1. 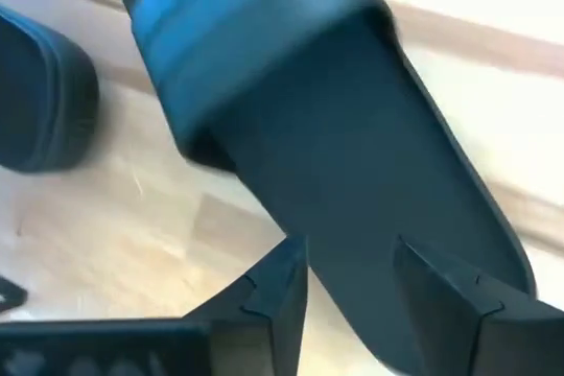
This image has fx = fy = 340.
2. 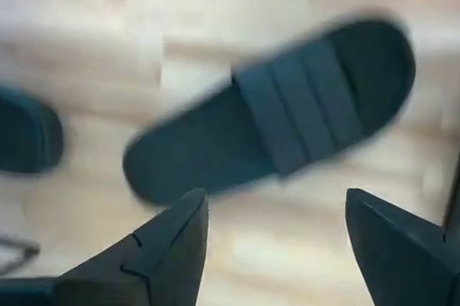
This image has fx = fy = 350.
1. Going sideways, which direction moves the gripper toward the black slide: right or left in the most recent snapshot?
right
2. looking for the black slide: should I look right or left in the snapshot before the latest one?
left
